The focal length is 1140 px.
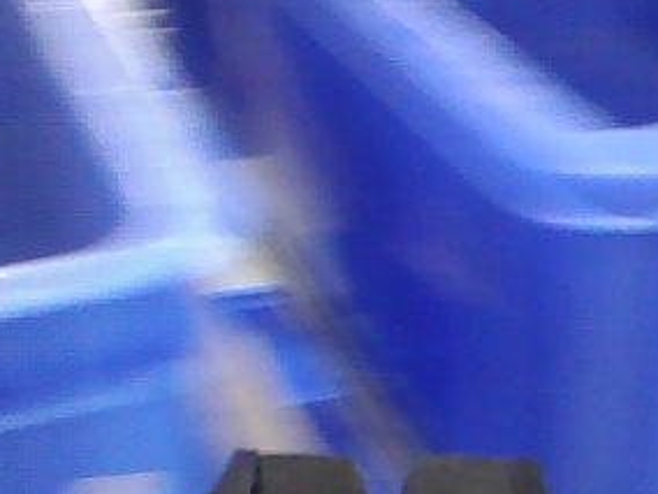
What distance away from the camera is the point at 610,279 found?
0.871 feet

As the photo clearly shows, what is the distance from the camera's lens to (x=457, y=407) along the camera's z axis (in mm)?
330

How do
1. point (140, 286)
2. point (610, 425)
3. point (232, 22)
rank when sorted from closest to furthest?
1. point (140, 286)
2. point (610, 425)
3. point (232, 22)

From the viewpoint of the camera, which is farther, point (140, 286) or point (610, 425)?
point (610, 425)

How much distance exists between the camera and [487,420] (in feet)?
1.049

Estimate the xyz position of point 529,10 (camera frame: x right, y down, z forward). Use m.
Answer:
(0.126, -0.148, 0.722)

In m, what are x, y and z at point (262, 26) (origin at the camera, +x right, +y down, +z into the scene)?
(-0.025, -0.085, 0.446)

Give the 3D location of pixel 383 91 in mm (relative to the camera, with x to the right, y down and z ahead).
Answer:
(16, -45, 333)

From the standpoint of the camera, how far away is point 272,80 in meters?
0.459

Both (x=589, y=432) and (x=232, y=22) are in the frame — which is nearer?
(x=589, y=432)

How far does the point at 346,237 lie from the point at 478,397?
0.127 m

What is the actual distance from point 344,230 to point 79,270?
225mm

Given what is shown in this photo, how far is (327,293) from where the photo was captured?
0.478m

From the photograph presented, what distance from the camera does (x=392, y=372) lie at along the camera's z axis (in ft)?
1.369

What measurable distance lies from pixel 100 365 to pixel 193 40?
1.174 ft

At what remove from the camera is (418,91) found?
0.307 metres

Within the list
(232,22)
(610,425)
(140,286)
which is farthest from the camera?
(232,22)

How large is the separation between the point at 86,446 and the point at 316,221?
240mm

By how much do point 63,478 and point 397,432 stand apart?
0.200 meters

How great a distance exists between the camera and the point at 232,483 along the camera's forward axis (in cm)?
11.0

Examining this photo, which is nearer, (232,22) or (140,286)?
(140,286)

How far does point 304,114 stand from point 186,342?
218 millimetres

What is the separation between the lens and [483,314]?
0.309 meters
